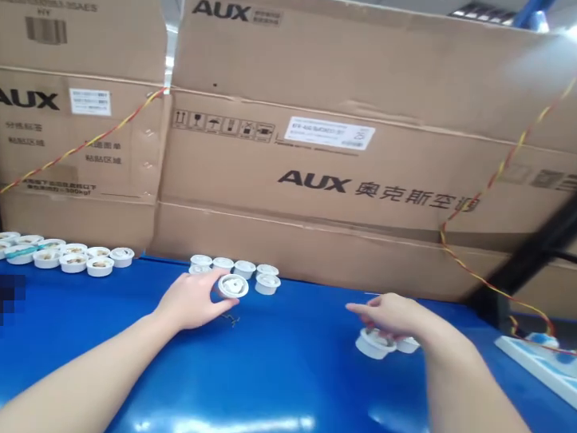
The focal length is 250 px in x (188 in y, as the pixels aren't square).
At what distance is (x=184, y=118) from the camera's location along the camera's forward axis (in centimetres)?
41.7

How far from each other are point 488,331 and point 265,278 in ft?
1.746

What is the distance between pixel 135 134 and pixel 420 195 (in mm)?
551

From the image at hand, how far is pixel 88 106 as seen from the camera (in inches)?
13.76

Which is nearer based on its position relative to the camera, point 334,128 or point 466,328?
point 334,128

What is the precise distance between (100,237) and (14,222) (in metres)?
0.198

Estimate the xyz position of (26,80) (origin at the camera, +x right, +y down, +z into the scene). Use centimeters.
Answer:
(-41.5, -29.5, 30.6)

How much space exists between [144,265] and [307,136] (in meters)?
0.482

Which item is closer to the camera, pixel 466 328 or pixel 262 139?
pixel 262 139

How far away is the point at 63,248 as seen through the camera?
41.4 cm

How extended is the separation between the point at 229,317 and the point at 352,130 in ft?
1.534

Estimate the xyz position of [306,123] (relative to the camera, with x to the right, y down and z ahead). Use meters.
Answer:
(0.024, -0.210, 0.466)

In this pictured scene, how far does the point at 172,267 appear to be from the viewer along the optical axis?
55.3 cm

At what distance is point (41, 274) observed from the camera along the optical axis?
35.8 cm

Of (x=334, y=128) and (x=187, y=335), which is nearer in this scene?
(x=187, y=335)

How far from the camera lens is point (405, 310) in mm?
401

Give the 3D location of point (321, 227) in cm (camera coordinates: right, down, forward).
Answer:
(6.0, 3.3, 57.5)

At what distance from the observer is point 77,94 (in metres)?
0.338

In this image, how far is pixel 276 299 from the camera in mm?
515

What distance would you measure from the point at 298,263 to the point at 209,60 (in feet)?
1.773

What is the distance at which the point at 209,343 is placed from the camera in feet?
1.119
